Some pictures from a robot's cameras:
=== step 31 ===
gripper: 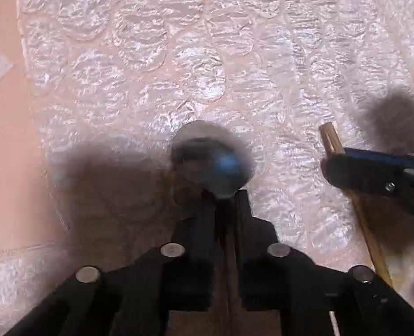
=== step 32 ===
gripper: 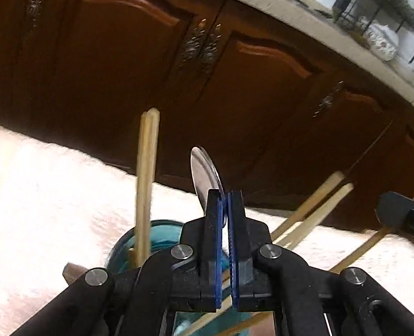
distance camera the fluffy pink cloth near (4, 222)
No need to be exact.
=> 24 cm.
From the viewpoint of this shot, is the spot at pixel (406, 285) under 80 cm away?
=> Yes.
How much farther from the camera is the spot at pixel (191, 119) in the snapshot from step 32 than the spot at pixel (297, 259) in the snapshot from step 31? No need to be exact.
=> 68 cm.
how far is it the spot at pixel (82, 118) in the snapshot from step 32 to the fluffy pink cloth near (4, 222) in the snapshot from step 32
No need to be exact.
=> 53 cm.
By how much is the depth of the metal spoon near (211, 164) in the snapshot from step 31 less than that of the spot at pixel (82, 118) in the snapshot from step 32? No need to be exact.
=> 58 cm.
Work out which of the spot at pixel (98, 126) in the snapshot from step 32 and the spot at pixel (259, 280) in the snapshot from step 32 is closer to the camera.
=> The spot at pixel (259, 280) in the snapshot from step 32.
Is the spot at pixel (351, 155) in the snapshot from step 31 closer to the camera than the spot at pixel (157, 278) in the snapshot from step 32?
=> No.
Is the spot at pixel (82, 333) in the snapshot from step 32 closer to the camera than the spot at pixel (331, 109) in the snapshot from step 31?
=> Yes.
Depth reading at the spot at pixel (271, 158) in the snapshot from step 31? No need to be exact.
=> 14 cm.
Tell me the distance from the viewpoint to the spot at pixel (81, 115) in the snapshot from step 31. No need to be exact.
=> 12 cm.
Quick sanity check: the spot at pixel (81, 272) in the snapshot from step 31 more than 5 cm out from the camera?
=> Yes.
